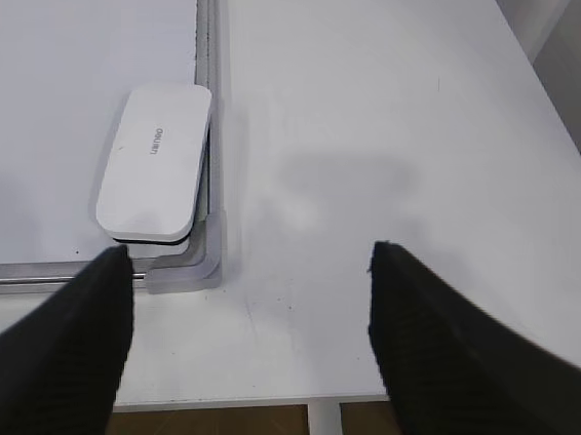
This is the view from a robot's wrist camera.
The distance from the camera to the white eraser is thirty-two centimetres.
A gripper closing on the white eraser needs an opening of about six centimetres.
